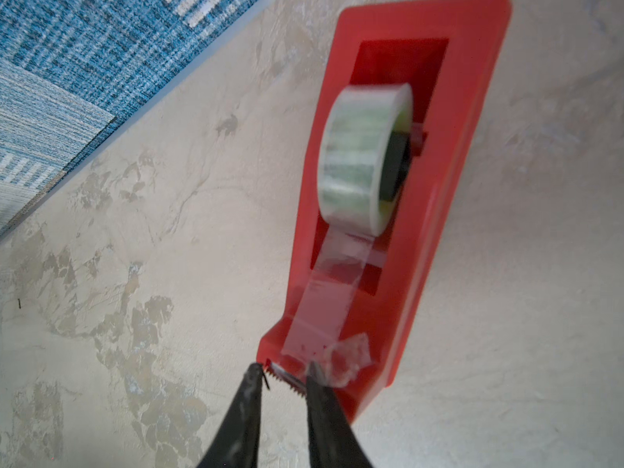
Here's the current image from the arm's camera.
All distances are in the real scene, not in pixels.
Question: I'd like to know the distance between point (557,339) and point (408,170). Reply in plain English.
Answer: About 4.2 inches, straight-line.

Question: What's the range from the camera to point (218,444)? Reply in plain English.
Answer: Looks like 2.4 inches.

Question: Who's closer to the camera, point (45,56) or point (509,135)? Reply in plain English.
Answer: It's point (509,135).

